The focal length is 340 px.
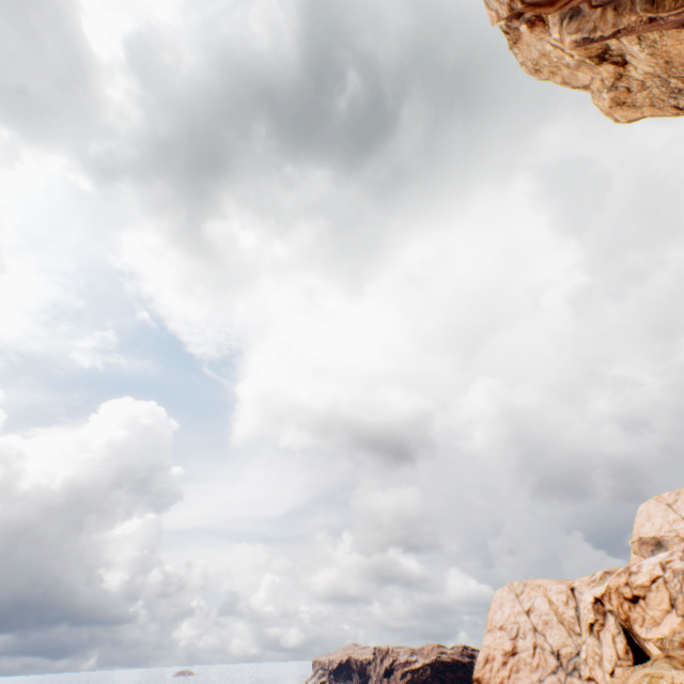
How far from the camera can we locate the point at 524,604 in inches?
3120

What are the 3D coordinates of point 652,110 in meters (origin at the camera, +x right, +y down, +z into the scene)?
(14.15, -10.54, 15.59)

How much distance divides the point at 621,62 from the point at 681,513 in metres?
88.7

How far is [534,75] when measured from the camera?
20.0 metres

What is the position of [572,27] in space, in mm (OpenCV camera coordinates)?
(5387, -7363, 8000)

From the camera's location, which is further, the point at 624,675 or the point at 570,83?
the point at 624,675

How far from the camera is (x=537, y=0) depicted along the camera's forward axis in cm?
560

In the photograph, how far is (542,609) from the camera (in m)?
75.2

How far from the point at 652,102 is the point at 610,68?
2371mm

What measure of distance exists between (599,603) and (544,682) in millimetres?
23429

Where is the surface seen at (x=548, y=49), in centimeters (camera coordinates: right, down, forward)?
(1039, -1469, 1719)

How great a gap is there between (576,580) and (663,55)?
9347 centimetres

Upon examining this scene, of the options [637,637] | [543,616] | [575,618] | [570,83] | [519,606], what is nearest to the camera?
[570,83]

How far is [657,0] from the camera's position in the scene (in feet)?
20.2

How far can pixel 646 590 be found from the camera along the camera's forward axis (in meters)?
49.8

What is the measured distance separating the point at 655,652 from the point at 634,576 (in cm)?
898

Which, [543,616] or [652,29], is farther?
[543,616]

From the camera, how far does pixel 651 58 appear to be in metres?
13.1

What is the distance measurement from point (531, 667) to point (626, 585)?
35.0 meters

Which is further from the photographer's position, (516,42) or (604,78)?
(516,42)

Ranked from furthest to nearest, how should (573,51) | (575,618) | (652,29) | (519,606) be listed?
1. (519,606)
2. (575,618)
3. (573,51)
4. (652,29)

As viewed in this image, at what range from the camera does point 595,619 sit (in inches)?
2223

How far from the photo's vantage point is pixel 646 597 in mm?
49469
